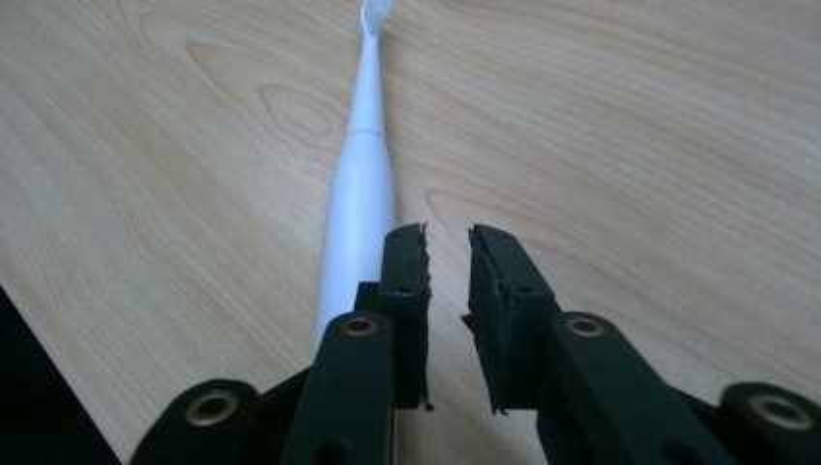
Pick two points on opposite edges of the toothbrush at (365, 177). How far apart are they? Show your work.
Actual size ≈ 2.1 cm
Endpoints: (334, 174), (392, 180)
Apparent size = √((392 - 334)² + (180 - 174)²) = 58 px
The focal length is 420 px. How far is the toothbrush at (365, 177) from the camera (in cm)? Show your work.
Distance = focal length · actual size / apparent size = 420 · 2.1 / 58 = 15.2 cm
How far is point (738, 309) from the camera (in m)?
0.13
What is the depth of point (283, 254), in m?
0.16
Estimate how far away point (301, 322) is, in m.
0.14
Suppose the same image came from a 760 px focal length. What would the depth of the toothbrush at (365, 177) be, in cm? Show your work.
Distance = focal length · actual size / apparent size = 760 · 2.1 / 58 = 27.5 cm
